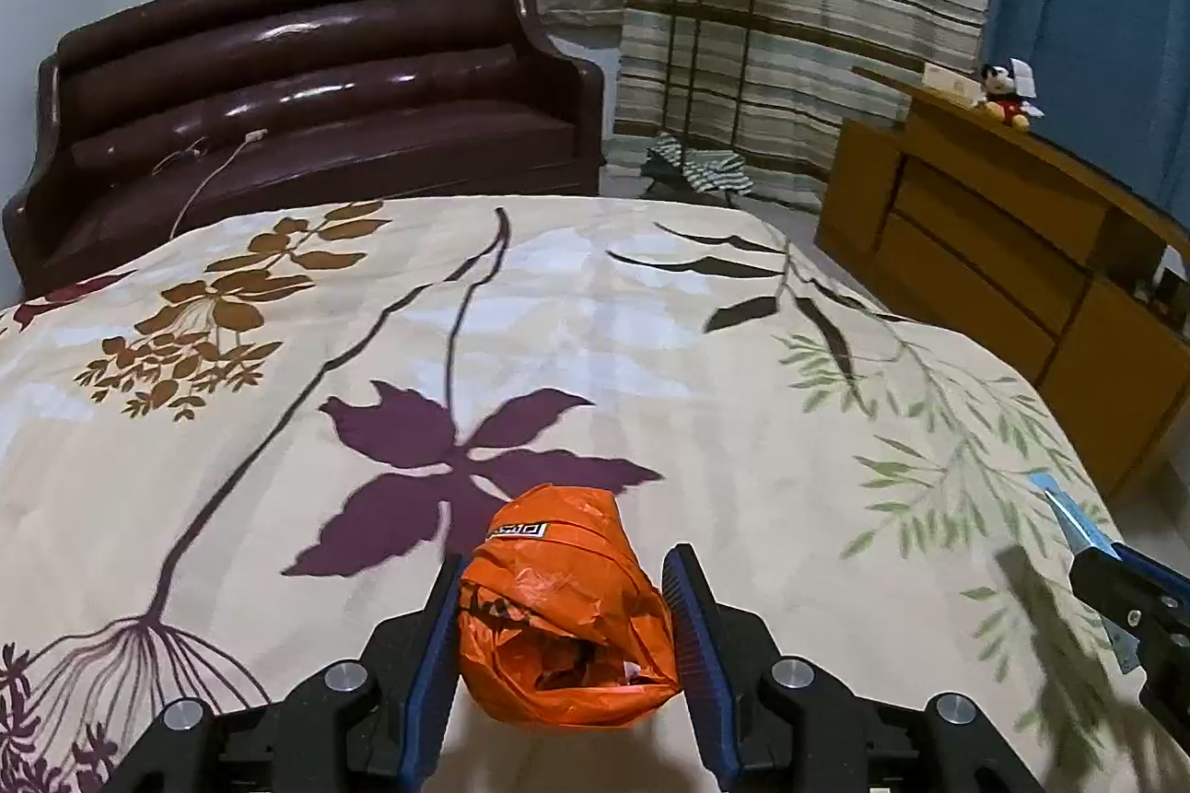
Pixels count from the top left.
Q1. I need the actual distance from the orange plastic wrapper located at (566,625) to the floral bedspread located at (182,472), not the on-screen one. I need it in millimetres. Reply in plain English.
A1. The floral bedspread located at (182,472) lies at a distance from the orange plastic wrapper located at (566,625) of about 182 millimeters.

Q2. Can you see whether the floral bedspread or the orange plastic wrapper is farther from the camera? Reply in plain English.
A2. For the floral bedspread versus the orange plastic wrapper, the deeper object is the floral bedspread.

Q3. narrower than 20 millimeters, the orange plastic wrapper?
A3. no

